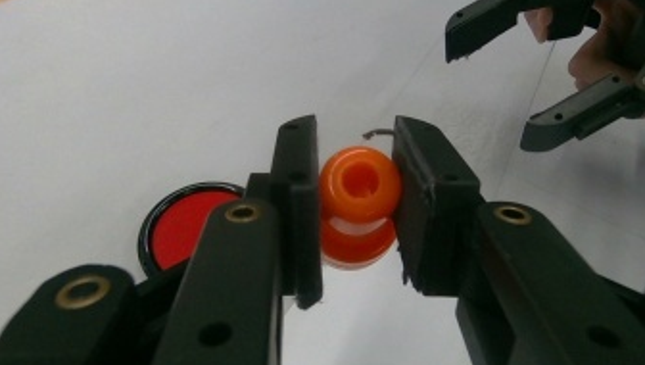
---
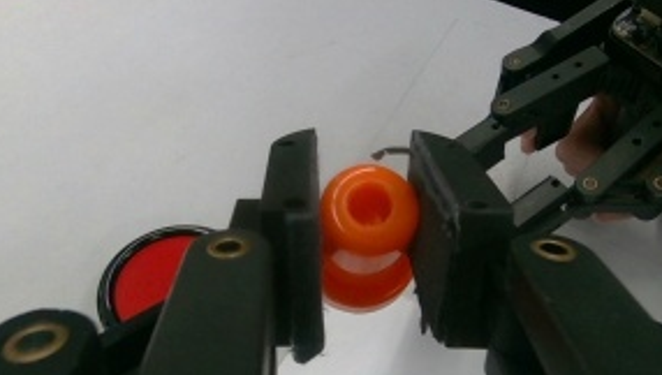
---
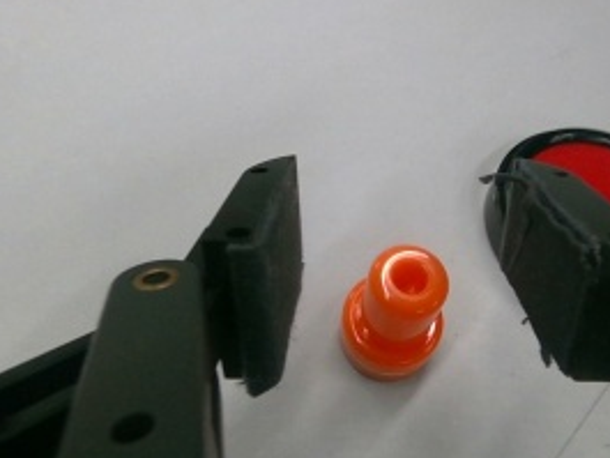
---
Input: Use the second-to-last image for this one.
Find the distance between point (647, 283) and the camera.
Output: About 10.7 inches from the camera.
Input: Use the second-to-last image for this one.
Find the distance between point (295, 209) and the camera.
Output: Close to 3.0 inches.
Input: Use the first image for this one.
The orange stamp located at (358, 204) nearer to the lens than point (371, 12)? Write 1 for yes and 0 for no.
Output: 1
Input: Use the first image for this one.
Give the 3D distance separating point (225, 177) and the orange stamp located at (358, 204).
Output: I'd say 6.4 inches.
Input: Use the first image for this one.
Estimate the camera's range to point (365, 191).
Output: 4.2 inches from the camera.
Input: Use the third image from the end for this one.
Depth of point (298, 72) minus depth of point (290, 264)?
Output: Depth difference is 9.2 inches.
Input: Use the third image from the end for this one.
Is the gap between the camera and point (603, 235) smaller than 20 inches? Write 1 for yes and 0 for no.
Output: 1
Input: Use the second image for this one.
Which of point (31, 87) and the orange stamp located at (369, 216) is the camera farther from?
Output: Point (31, 87) is the more distant one.
